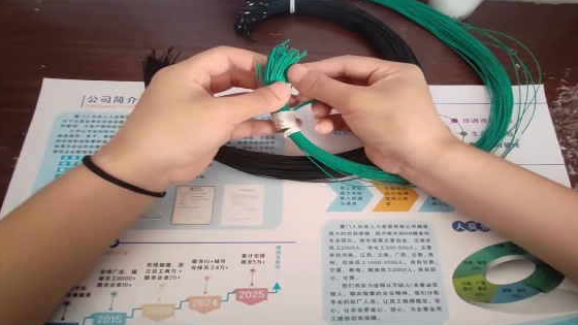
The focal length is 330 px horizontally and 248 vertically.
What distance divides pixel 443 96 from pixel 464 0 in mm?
124

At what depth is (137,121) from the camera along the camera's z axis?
18.5 cm

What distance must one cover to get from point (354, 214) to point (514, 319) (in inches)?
5.46

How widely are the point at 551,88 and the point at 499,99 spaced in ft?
0.212

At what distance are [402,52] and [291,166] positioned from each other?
0.164 metres

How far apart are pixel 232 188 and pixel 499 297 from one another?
0.213 m

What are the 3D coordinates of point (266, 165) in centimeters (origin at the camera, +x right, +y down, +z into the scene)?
(-1.6, 0.3, 24.5)

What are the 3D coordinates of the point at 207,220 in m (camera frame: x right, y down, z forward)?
(-0.058, 0.056, 0.239)

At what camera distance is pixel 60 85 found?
0.971 ft

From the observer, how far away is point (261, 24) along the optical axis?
1.067 ft

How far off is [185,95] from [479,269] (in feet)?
0.794

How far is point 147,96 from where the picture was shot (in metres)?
0.194

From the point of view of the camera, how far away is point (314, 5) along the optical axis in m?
0.322

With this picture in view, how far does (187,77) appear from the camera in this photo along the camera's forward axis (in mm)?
202

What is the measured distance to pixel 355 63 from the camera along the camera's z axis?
8.60 inches

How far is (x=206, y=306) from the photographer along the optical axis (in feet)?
0.692

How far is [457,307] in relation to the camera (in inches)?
7.94

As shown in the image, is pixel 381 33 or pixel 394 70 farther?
pixel 381 33

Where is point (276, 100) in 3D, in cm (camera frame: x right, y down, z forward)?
(-0.7, -5.1, 21.4)
